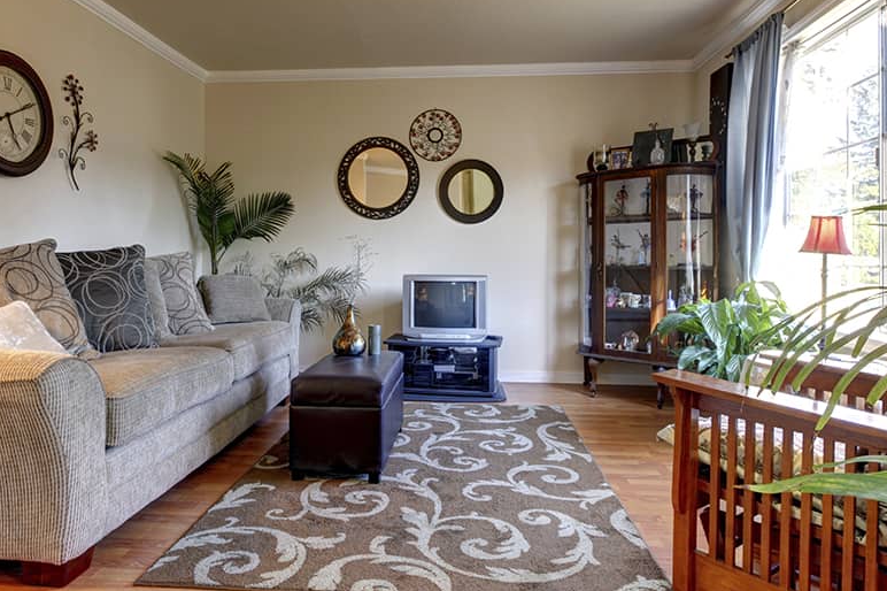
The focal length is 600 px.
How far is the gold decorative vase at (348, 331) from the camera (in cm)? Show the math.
Endpoints: (349, 305), (349, 357)
Real size ≈ 26.3 cm
Size in pixels = 357 - 305 = 52 px
Distance = focal length * real size / size in pixels = 600 * 26.3 / 52 = 303.5 cm
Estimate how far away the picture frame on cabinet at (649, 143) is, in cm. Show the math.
Endpoints: (631, 146), (672, 146)
Real size ≈ 26.2 cm
Size in pixels = 672 - 631 = 41 px
Distance = focal length * real size / size in pixels = 600 * 26.2 / 41 = 383.4 cm
